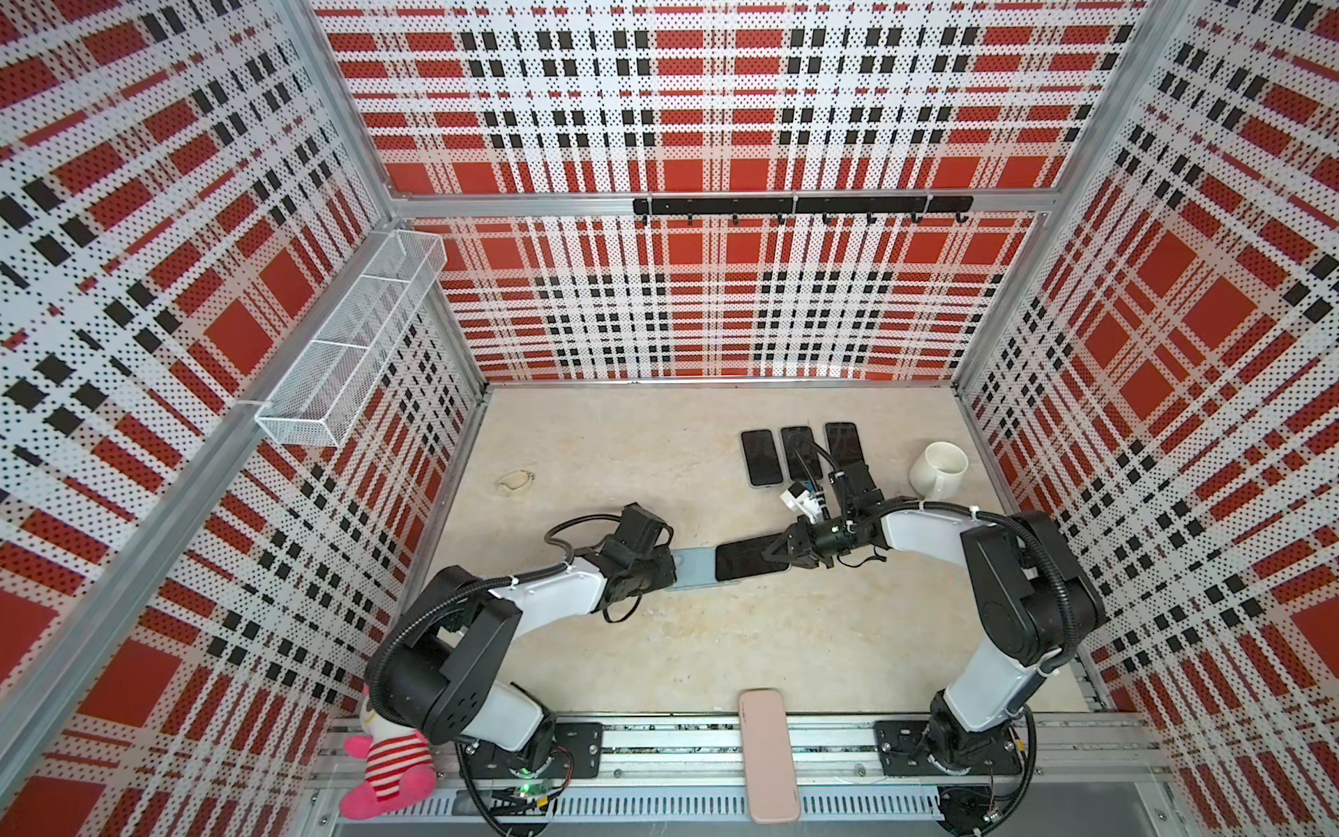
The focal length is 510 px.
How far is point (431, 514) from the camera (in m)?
1.068
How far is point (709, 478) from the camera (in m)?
1.072
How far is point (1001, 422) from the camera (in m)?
1.129
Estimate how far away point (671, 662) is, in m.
0.834
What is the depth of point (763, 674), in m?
0.820
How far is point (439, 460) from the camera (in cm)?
111.1
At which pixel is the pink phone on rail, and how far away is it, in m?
(771, 775), 0.711 m
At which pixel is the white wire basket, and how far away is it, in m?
(321, 388), 0.708 m
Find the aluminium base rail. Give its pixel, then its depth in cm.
(657, 772), 74.4 cm
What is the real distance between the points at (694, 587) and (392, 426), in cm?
62.9
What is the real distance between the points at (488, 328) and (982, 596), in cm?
106.8
